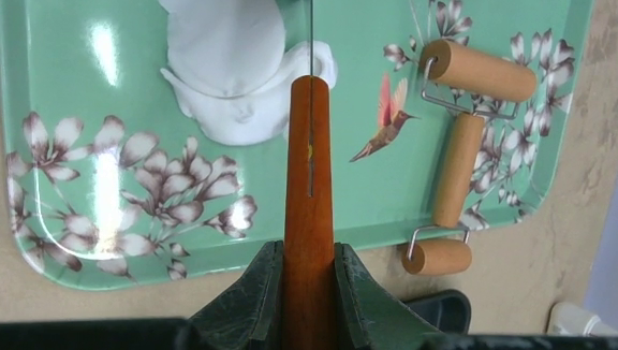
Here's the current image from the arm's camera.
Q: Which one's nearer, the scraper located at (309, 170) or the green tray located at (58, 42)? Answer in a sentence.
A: In the depth comparison of the scraper located at (309, 170) and the green tray located at (58, 42), the closer one is the scraper.
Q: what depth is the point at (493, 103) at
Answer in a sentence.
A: The point at (493, 103) lies at roughly 0.401 metres from the camera.
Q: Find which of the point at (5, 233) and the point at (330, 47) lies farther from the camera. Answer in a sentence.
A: Between the point at (5, 233) and the point at (330, 47), the greater distance from the camera belongs to the point at (330, 47).
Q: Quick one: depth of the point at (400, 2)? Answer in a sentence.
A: The distance from the camera to the point at (400, 2) is 0.325 metres.
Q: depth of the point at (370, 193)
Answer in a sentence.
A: The range from the camera to the point at (370, 193) is 0.357 metres.
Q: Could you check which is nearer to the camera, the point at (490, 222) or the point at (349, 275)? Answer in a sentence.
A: The point at (490, 222) and the point at (349, 275) differ in depth, and the closer of them is the point at (349, 275).
